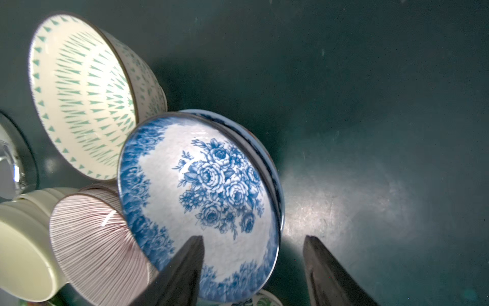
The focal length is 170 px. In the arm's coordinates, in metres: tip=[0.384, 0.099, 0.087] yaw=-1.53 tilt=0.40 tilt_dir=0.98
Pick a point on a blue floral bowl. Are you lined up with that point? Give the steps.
Blue floral bowl: at (192, 186)
Where the gripper would land: (266, 221)
Error right in the image ≈ -0.068 m
Error up in the image ≈ 0.009 m
Image right, in the arm's axes = (cos(yaw), sin(yaw)) = (cos(-1.53), sin(-1.53)) = (0.041, -0.999)
Image up, in the arm's axes = (-sin(yaw), cos(yaw)) = (0.999, 0.041)
Move = error right × image right + error up × image up = -0.068 × (0.041, -0.999) + 0.009 × (0.999, 0.041) = (0.006, 0.068) m
Target = tip + move = (0.384, 0.099) + (0.006, 0.068) = (0.390, 0.167) m
Length of the move = √(0.006² + 0.068²) = 0.068 m
Lined up (within 0.02 m)? 0.068 ≥ 0.02, so no
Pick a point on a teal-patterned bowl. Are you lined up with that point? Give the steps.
Teal-patterned bowl: at (95, 88)
Where the gripper would land: (266, 221)
Error right in the image ≈ -0.175 m
Error up in the image ≈ 0.087 m
Image right, in the arm's axes = (cos(yaw), sin(yaw)) = (cos(-1.53), sin(-1.53)) = (0.041, -0.999)
Image up, in the arm's axes = (-sin(yaw), cos(yaw)) = (0.999, 0.041)
Move = error right × image right + error up × image up = -0.175 × (0.041, -0.999) + 0.087 × (0.999, 0.041) = (0.080, 0.178) m
Target = tip + move = (0.384, 0.099) + (0.080, 0.178) = (0.464, 0.277) m
Length of the move = √(0.080² + 0.178²) = 0.195 m
Lined up (within 0.02 m)? 0.195 ≥ 0.02, so no
